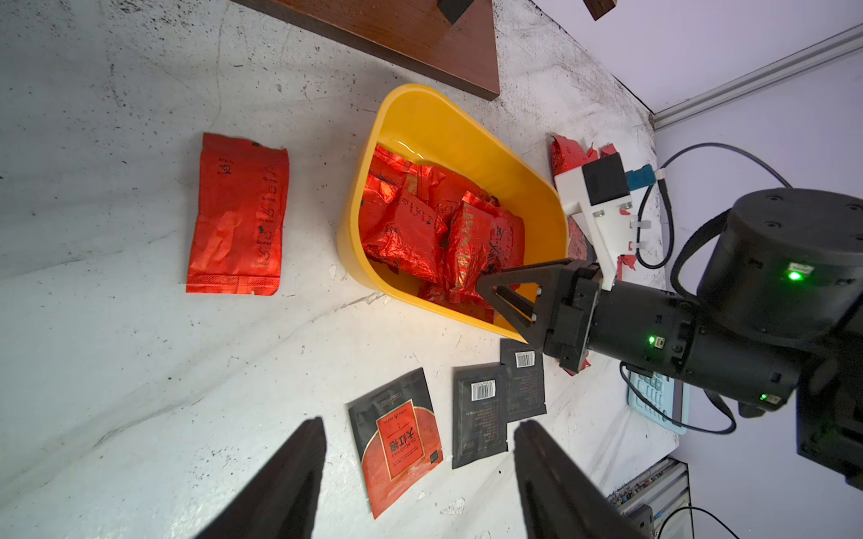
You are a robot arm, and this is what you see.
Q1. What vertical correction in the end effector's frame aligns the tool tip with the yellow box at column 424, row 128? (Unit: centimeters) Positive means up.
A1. 6.8

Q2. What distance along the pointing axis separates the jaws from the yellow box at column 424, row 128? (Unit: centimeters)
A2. 23.5

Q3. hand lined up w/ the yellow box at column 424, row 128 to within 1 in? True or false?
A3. false

